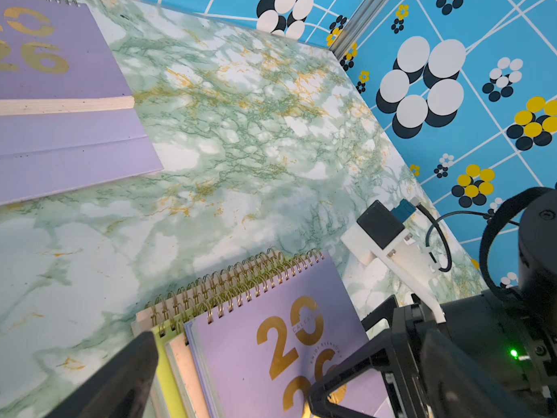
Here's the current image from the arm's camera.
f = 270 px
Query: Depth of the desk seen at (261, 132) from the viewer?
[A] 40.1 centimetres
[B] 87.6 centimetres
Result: A
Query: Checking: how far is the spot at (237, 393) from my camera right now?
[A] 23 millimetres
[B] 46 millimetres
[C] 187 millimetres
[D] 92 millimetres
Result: C
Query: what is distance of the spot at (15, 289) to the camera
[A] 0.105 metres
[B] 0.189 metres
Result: B
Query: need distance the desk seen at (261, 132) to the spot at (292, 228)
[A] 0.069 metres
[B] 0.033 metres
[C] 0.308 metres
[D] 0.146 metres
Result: D
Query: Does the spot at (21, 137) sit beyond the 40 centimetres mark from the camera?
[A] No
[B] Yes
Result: A
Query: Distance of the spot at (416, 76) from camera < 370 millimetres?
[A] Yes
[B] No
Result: B
